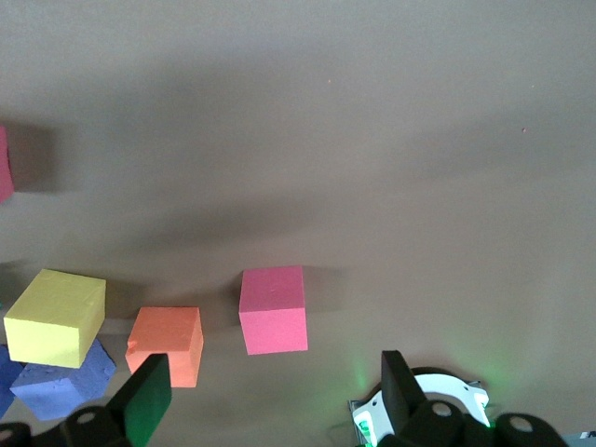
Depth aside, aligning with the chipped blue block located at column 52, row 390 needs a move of 23.9 cm to the left and 13.1 cm down.
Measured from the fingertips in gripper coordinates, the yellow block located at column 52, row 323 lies 20.5 cm to the left, 4.4 cm down and 14.7 cm forward.
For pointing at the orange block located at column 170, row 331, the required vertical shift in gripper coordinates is down.
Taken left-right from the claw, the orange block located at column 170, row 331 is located 11.9 cm to the left.
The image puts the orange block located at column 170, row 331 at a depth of 36.5 cm.
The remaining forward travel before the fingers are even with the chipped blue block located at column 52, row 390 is 18.8 cm.
